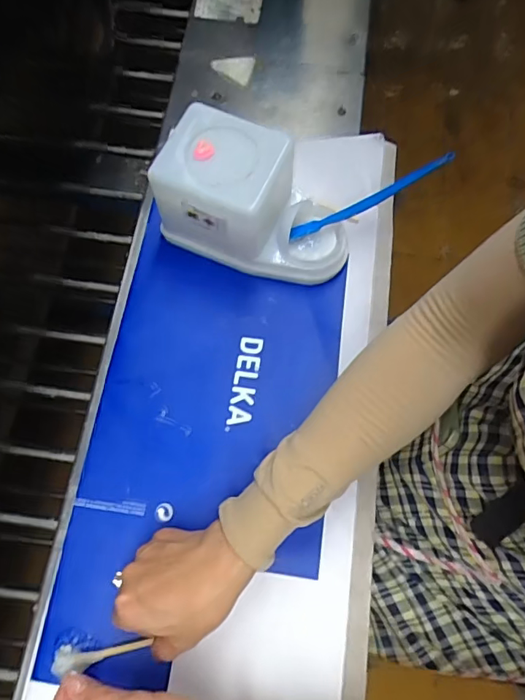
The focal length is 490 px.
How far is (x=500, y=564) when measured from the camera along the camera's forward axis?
14.67 inches

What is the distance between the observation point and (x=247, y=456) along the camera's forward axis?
0.445 metres

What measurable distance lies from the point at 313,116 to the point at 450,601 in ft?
1.802

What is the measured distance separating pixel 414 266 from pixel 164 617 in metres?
1.397

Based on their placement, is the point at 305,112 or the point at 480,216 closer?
the point at 305,112

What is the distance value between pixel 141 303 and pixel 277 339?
14.6cm

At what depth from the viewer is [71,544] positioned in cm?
42.9

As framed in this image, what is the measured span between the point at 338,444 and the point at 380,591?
0.196m

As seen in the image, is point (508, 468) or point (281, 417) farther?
point (281, 417)

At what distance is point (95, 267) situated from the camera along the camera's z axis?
873 mm

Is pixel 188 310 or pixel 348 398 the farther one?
pixel 188 310

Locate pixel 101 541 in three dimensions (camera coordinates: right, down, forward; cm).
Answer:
(-14.1, 16.7, 42.9)

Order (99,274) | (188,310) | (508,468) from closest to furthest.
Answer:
(508,468) → (188,310) → (99,274)

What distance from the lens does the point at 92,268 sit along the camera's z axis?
874 mm

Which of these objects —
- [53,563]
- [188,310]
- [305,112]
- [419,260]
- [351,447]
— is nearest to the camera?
[351,447]

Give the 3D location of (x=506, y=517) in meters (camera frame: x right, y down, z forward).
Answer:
(0.183, 0.125, 0.368)

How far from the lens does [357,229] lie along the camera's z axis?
0.525 meters

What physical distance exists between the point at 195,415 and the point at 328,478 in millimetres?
161

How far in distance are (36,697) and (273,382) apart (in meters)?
0.320

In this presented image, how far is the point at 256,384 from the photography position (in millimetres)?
472

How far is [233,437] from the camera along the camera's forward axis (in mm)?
452

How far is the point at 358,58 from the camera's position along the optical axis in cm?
64.5

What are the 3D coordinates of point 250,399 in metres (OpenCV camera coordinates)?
(-0.011, 0.047, 0.465)
